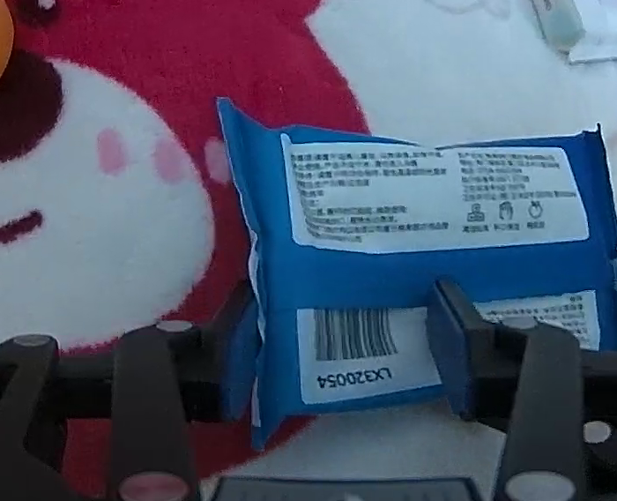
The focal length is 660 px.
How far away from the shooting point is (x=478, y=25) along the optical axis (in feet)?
0.71

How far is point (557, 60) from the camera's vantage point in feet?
0.73

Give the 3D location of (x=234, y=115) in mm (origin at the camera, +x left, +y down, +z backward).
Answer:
(17, -31, -152)

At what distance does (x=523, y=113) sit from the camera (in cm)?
21.1

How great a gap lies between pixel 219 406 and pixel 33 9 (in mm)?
128

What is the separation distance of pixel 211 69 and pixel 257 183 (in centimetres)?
5.0

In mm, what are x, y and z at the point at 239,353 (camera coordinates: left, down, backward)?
(13, 20, -124)

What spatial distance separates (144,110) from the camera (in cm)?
17.1

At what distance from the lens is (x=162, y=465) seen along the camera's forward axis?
0.07 meters

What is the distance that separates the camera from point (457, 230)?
163mm

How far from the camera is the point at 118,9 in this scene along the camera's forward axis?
0.578ft

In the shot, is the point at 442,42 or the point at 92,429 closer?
the point at 92,429

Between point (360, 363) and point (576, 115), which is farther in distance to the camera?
point (576, 115)

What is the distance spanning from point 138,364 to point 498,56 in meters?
0.17

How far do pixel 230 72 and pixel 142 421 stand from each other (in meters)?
0.13

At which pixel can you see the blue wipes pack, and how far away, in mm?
[426,255], 159 mm

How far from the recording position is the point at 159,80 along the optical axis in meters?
0.17
